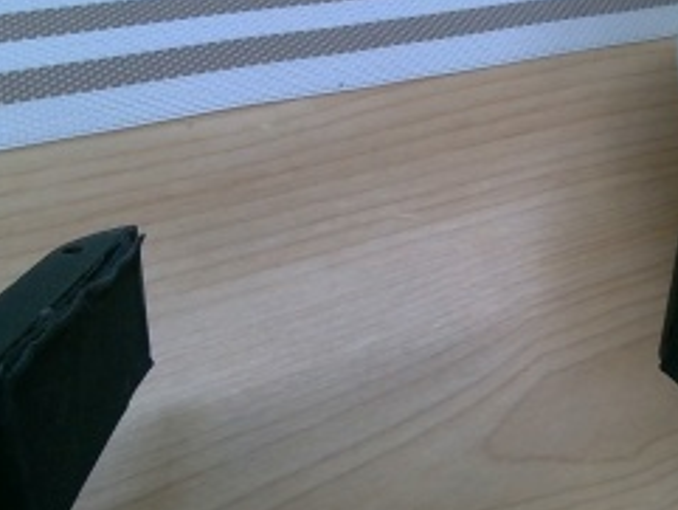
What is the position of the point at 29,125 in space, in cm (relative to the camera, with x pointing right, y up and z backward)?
(-7.7, 3.2, -15.1)

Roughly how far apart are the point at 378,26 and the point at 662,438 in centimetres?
13.7

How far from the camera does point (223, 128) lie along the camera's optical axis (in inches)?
6.32

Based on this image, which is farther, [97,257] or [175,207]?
[175,207]

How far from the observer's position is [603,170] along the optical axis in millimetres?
173

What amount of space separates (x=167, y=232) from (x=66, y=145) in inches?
1.40

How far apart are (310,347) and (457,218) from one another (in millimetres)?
52

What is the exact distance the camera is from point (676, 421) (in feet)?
0.46

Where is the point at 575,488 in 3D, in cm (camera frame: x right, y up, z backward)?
(5.0, -4.9, -13.0)

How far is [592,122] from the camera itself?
18.2 centimetres

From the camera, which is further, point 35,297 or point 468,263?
point 468,263

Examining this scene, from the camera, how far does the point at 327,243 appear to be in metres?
0.15

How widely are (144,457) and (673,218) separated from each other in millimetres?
149

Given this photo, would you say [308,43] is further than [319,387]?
Yes

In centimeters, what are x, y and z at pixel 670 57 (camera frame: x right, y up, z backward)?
(11.4, 6.7, -20.2)

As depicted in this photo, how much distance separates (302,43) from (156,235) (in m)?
0.07

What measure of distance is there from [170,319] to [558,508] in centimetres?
9.1

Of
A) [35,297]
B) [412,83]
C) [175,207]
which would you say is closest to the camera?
[35,297]

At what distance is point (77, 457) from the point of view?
2.92 inches

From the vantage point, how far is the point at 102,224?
142 mm

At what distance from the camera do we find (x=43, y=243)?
0.14m

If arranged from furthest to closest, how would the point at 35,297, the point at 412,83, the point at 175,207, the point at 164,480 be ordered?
the point at 412,83 > the point at 175,207 > the point at 164,480 > the point at 35,297

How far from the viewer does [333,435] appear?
128mm
